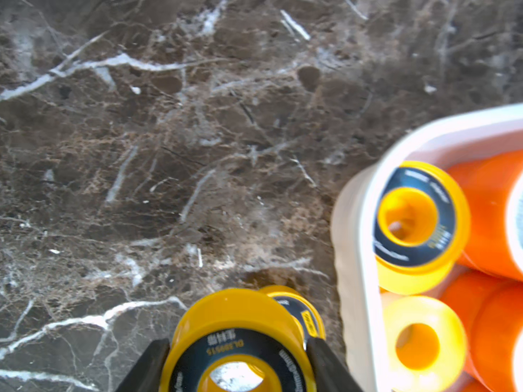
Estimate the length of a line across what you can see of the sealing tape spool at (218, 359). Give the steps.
Physical span ≈ 4.6 cm
Opposite edges: (166, 359), (308, 359)
Span in pixels = 308 − 166 = 142 px
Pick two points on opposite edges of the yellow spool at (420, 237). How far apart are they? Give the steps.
Physical span ≈ 6.8 cm
Opposite edges: (410, 294), (433, 165)
Span in pixels = √((433 − 410)² + (294 − 165)²) = 131 px
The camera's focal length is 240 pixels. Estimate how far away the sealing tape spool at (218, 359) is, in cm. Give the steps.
Distance = focal length × physical span / span in pixels = 240 × 4.6 / 142 = 7.8 cm
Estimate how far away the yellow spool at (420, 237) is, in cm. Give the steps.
Distance = focal length × physical span / span in pixels = 240 × 6.8 / 131 = 12.5 cm
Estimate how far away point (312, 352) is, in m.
0.084
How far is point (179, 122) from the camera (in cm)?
16.9
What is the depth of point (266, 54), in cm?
16.9
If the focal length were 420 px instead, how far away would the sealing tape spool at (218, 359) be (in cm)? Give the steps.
Distance = focal length × physical span / span in pixels = 420 × 4.6 / 142 = 13.6 cm
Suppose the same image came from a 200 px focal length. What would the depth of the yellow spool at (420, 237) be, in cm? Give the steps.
Distance = focal length × physical span / span in pixels = 200 × 6.8 / 131 = 10.4 cm
